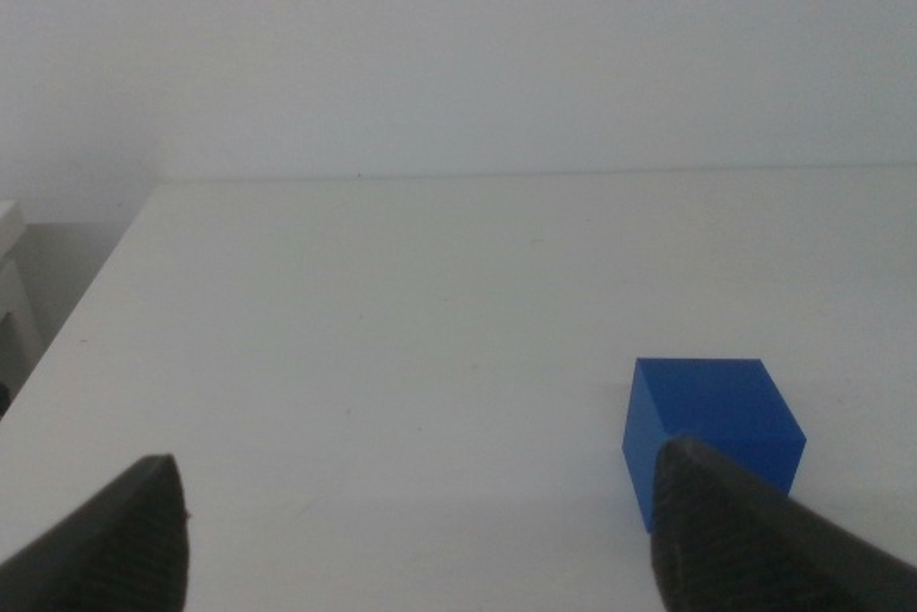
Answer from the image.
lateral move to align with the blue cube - Right by 11.7 cm.
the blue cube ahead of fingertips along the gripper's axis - 16.5 cm.
